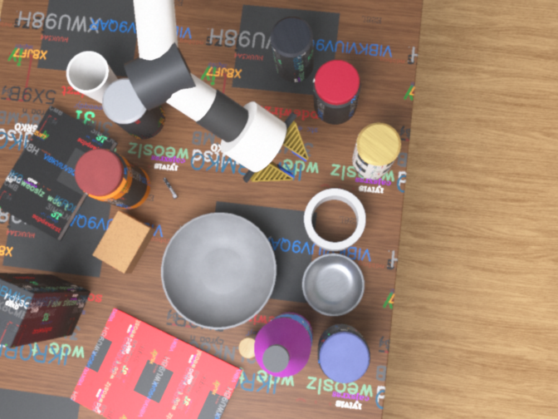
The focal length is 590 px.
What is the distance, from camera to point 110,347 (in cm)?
97.9

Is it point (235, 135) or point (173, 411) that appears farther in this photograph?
point (173, 411)

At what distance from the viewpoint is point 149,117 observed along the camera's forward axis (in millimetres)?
954

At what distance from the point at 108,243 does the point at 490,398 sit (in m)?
1.077

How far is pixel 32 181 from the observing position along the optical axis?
3.335ft

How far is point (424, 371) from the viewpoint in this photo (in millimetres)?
1535

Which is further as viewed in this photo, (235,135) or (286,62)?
(286,62)

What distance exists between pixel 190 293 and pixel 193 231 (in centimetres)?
10.3

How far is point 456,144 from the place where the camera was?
160.2 centimetres

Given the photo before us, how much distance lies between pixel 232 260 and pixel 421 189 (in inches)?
30.48

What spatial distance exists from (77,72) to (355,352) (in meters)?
0.626

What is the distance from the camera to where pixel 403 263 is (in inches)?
61.91

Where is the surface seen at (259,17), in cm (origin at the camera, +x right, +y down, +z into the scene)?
(-3.4, -33.9, 104.3)

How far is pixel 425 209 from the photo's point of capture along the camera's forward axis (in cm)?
158.6

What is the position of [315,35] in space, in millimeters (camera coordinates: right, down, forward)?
(63, -304, 1032)

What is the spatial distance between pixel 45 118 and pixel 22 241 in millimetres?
216

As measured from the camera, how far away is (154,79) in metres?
0.743

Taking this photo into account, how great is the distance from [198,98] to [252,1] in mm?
358

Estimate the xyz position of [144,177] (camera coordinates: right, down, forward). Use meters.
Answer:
(-0.223, -0.053, 0.981)

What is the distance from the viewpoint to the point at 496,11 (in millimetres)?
1639
